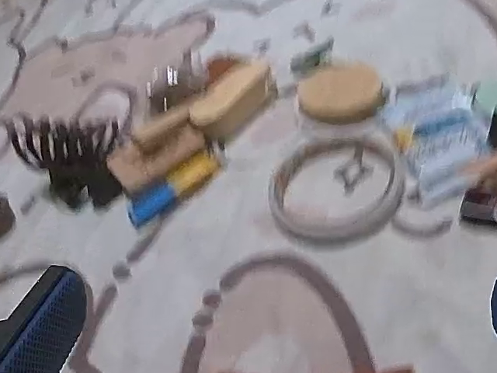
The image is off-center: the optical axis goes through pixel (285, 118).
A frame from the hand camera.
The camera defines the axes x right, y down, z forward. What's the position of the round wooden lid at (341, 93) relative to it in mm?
(37, -30, 362)
